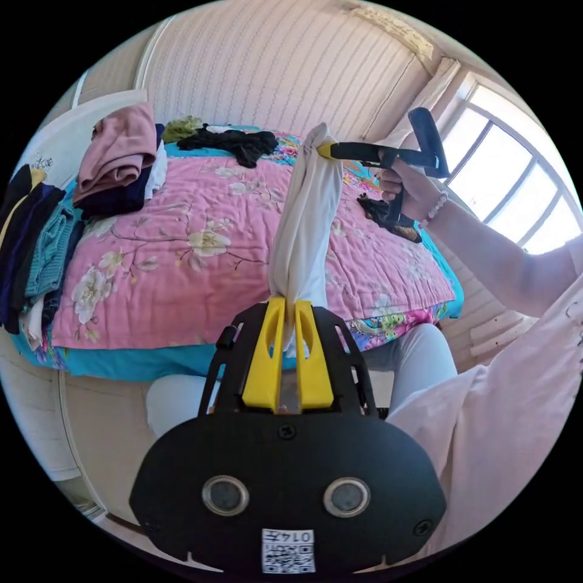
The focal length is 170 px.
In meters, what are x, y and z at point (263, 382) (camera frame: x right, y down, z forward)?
(-0.013, 0.036, 0.066)

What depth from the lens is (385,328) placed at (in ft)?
1.646

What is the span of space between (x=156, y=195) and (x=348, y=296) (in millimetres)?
698

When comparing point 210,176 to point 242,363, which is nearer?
point 242,363

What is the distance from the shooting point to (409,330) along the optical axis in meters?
0.571

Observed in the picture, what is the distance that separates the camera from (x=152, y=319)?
263 mm

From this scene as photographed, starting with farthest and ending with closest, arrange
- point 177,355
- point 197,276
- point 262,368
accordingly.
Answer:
1. point 197,276
2. point 177,355
3. point 262,368

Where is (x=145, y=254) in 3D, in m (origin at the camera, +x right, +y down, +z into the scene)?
(-0.349, -0.101, 0.303)

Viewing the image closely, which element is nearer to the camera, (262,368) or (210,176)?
(262,368)

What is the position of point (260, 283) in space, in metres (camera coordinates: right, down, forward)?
(-0.076, -0.030, 0.375)

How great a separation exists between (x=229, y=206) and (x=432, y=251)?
1272mm

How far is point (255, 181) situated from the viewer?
1.997 feet

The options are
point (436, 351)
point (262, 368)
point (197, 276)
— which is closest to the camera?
point (262, 368)

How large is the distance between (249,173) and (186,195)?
0.328 meters

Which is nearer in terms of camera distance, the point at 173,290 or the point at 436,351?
the point at 173,290

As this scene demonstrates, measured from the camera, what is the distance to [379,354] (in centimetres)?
59.3

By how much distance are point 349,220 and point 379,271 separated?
0.285 m

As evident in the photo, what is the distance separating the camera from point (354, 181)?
1.108m

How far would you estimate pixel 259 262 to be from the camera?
40.6 cm

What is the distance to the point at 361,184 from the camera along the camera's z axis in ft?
3.700

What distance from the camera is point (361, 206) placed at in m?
0.812

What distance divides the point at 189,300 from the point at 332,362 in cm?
32.3

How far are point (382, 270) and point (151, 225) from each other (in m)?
0.750
